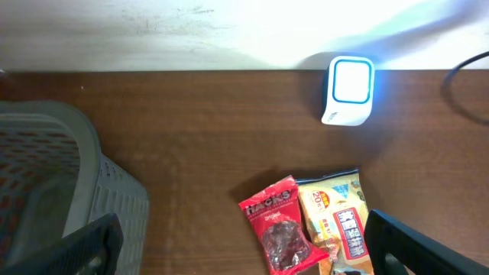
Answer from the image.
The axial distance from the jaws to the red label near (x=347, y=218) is 270 mm.
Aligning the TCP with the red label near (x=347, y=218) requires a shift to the right.
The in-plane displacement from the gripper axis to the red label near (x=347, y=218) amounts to 186 mm to the right and 257 mm down.
